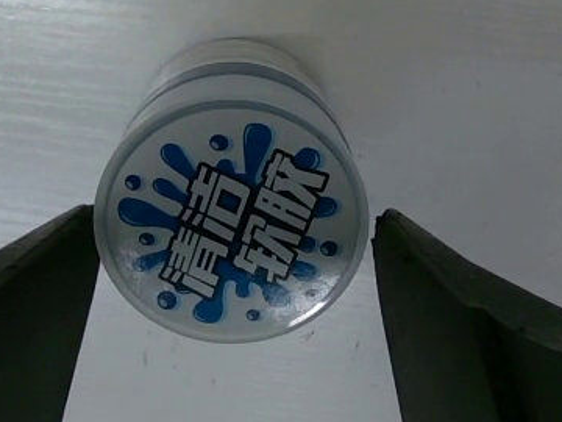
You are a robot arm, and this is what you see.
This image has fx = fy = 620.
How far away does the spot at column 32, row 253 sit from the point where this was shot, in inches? 4.3 in from the camera.
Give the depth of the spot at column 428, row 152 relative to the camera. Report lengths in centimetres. Around 21.2 cm.
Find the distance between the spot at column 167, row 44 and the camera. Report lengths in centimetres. It's about 18.9 cm away.
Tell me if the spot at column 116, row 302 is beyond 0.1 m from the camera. yes
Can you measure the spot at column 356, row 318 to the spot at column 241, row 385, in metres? approx 0.054 m
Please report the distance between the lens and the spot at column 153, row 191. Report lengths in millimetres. 134 mm from the camera.
